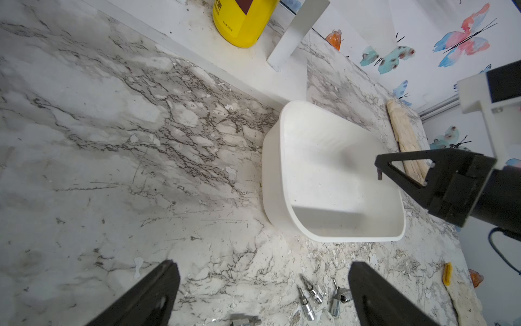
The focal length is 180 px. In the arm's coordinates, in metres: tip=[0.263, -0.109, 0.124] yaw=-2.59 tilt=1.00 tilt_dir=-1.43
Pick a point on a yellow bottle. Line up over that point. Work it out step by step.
Yellow bottle: pixel (242, 25)
Going straight down, the gripper lands at: (203, 261)
Gap right in the picture ≈ 0.001 m
Gap up in the picture ≈ 0.263 m
Picture right, in the arm's axes = (cos(yaw), sin(yaw)) = (cos(-2.59), sin(-2.59)) = (-0.852, -0.524)
Picture up, in the arm's axes = (-sin(yaw), cos(yaw)) = (0.524, -0.852)
Move = gap right · picture right + gap up · picture up = 0.001 · (-0.852, -0.524) + 0.263 · (0.524, -0.852) = (0.137, -0.225) m
New position = tip + move = (0.263, -0.109) + (0.137, -0.225) = (0.400, -0.334) m
Length of the move = √(0.137² + (-0.225)²) = 0.263 m
Already lined up (within 0.02 m)? 0.263 ≥ 0.02, so no
